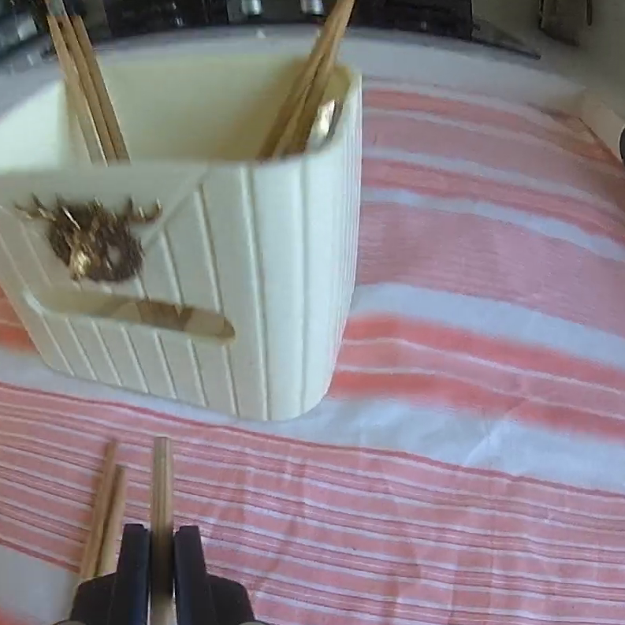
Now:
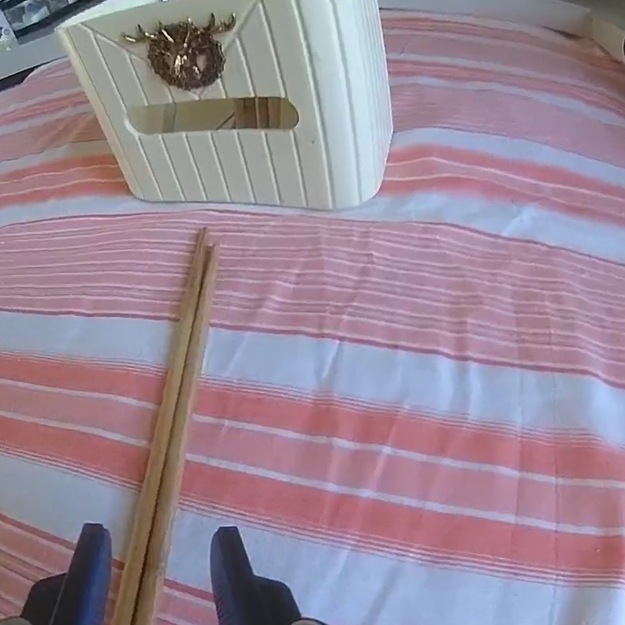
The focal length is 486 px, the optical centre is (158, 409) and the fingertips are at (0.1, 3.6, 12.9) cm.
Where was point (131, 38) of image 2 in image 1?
[25, 211]
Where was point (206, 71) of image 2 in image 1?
[119, 266]
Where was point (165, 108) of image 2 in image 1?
[70, 292]
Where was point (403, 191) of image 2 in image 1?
[356, 391]
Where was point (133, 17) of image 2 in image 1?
[30, 184]
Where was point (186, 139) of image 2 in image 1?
[97, 328]
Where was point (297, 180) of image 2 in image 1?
[227, 391]
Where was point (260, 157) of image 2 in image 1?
[185, 364]
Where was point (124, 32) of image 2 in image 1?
[17, 202]
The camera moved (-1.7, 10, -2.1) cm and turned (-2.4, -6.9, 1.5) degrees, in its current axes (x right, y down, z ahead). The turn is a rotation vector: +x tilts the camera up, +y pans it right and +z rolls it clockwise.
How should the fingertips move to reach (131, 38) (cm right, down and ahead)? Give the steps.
Same point in image 1: (25, 211)
Lens distortion: too large to triangulate
Depth by eye ≈ 18.2 cm
Right of the camera ≈ -1.3 cm
Down from the camera ≈ -17.8 cm
Offset = (right, down, depth) - fingertips = (-1.3, -17.8, 18.2) - (0.1, 3.6, 12.9) = (-1.4, -21.4, 5.3) cm
Between the fingers? no
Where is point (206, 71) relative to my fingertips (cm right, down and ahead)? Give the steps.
Same point in image 1: (119, 266)
Lens distortion: too large to triangulate
Depth by eye ≈ 18.5 cm
Right of the camera ≈ 2.2 cm
Down from the camera ≈ -15.8 cm
Offset = (right, down, depth) - fingertips = (2.2, -15.8, 18.5) - (0.1, 3.6, 12.9) = (2.1, -19.4, 5.6) cm
Between the fingers? no
